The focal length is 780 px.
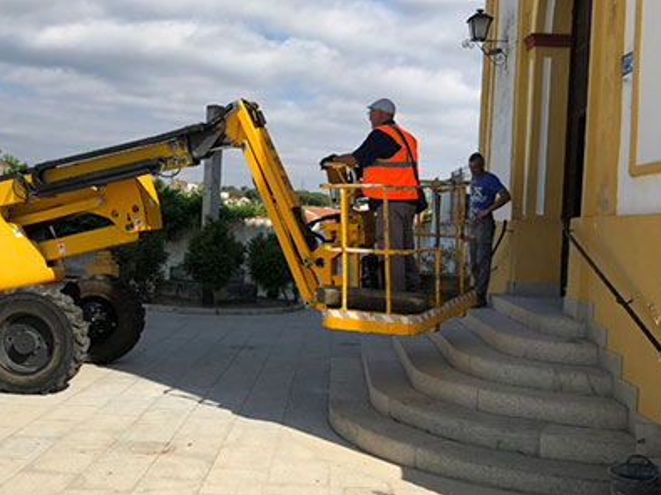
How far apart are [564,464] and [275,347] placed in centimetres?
609

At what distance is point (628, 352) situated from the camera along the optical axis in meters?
5.54

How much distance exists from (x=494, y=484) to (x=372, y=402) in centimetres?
182

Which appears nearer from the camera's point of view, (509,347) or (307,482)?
(307,482)

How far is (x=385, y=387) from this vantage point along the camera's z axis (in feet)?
21.8

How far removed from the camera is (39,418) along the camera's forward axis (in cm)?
641

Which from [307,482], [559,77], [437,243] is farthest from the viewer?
[559,77]

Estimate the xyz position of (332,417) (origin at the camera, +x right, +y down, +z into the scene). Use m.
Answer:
(0.01, 1.41, 6.52)

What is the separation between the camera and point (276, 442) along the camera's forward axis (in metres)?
5.97

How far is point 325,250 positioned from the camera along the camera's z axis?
6.92m

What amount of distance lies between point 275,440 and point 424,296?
1.59 meters

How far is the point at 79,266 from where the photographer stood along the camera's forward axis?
18.7 meters

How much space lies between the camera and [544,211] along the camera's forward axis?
9.02 meters

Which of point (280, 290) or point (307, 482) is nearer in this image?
point (307, 482)

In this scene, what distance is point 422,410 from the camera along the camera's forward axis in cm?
589

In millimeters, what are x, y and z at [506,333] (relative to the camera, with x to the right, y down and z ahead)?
(1445, 711, 6546)

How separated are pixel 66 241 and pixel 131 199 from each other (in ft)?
2.81

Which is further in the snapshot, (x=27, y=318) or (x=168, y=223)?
(x=168, y=223)

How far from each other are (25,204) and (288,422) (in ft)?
12.8

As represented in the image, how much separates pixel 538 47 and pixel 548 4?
0.48 metres

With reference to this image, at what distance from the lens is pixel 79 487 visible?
4830 millimetres

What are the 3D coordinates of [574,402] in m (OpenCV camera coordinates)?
(1.70, 1.08, 5.55)

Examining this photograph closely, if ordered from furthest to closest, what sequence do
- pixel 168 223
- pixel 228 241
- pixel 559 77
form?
pixel 168 223, pixel 228 241, pixel 559 77
